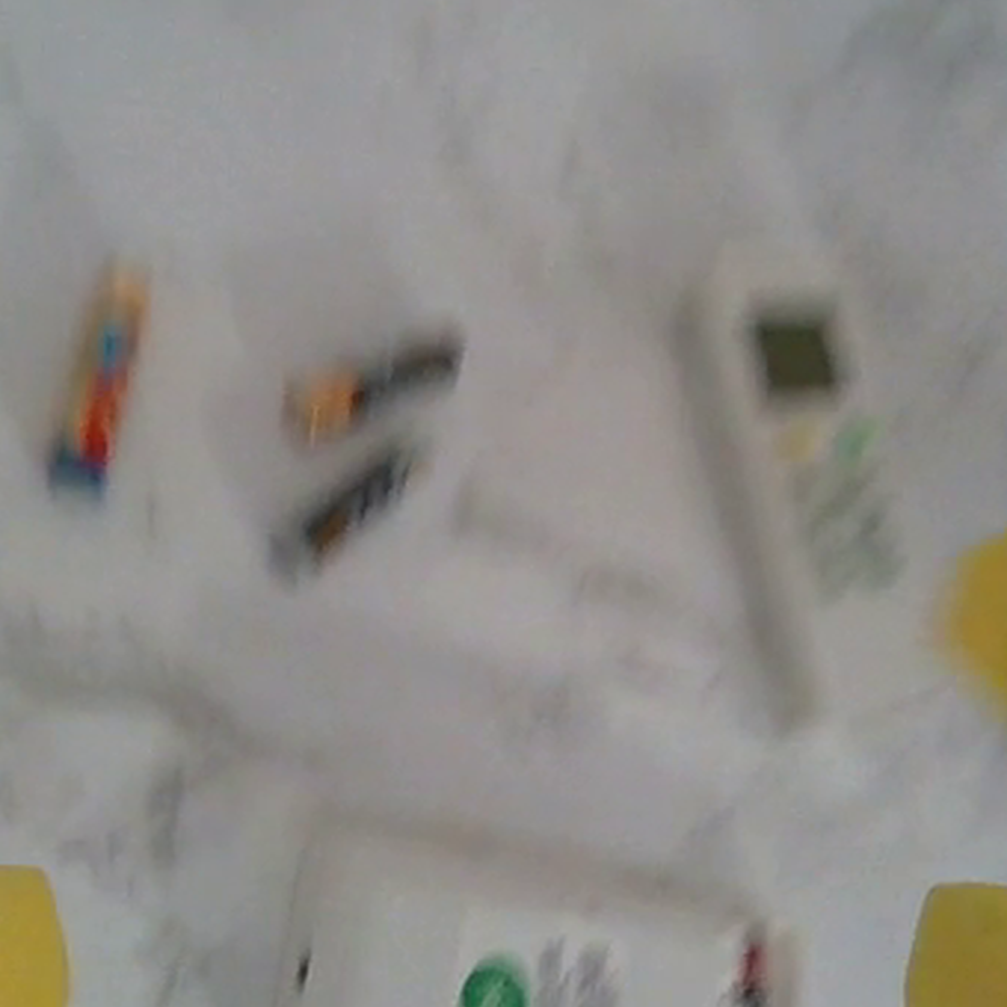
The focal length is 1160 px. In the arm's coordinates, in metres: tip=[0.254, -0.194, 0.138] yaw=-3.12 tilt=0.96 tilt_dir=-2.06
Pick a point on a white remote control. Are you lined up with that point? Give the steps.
White remote control: pixel (774, 345)
Spot straight below the gripper: (62, 912)
Gap right in the image ≈ 0.165 m
Gap up in the image ≈ 0.148 m
Image right, in the arm's axes = (cos(yaw), sin(yaw)) = (cos(-3.12), sin(-3.12)) = (-1.000, -0.022)
Image up, in the arm's axes = (-sin(yaw), cos(yaw)) = (0.022, -1.000)
Move = gap right · image right + gap up · image up = 0.165 · (-1.000, -0.022) + 0.148 · (0.022, -1.000) = (-0.162, -0.152) m
Goal = tip + move = (0.254, -0.194) + (-0.162, -0.152) = (0.092, -0.346) m
Distance to move = √((-0.162)² + (-0.152)²) = 0.222 m
Lined up (within 0.02 m)? 0.222 ≥ 0.02, so no
